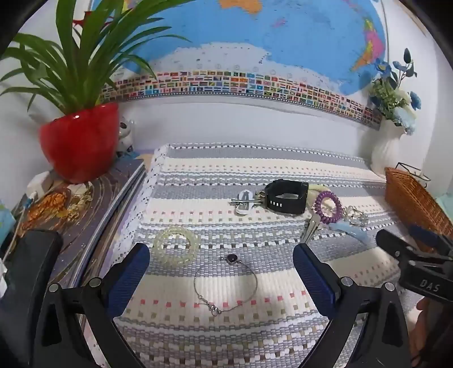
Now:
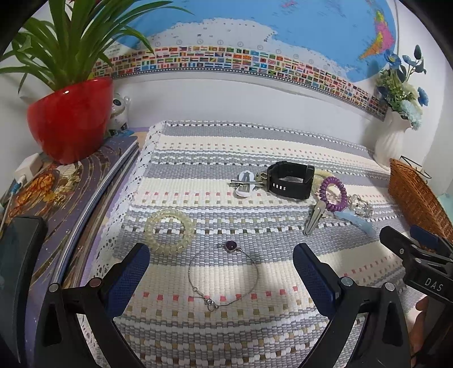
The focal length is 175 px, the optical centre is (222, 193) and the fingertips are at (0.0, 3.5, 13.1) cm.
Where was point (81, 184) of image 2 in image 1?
[93, 203]
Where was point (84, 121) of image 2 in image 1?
[94, 144]
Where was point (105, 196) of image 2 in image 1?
[116, 215]
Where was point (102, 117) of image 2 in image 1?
[110, 141]
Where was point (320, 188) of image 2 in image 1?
[315, 203]
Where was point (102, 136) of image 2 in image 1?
[111, 158]
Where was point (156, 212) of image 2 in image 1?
[164, 229]
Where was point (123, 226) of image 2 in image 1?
[133, 242]
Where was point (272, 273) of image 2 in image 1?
[270, 282]
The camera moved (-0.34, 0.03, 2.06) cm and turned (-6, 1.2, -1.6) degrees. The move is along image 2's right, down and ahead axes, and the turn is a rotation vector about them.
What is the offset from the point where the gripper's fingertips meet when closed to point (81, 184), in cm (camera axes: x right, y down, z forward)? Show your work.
In image 1: (93, 203)
Lens distortion: too large to triangulate
Depth ≈ 15.7 cm
Right of the camera ≈ -16.8 cm
Down from the camera ≈ -1.0 cm
Offset = (right, down, depth) − fingertips = (-16.8, -1.0, 15.7) − (0.0, 3.5, 13.1) = (-16.8, -4.5, 2.6) cm
Is that point where the fingertips would close? no
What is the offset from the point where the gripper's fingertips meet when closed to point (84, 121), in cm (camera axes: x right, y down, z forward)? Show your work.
In image 1: (94, 144)
Lens distortion: too large to triangulate
Depth ≈ 16.6 cm
Right of the camera ≈ -18.8 cm
Down from the camera ≈ -9.8 cm
Offset = (right, down, depth) − fingertips = (-18.8, -9.8, 16.6) − (0.0, 3.5, 13.1) = (-18.8, -13.3, 3.5) cm
Is that point where the fingertips would close? no
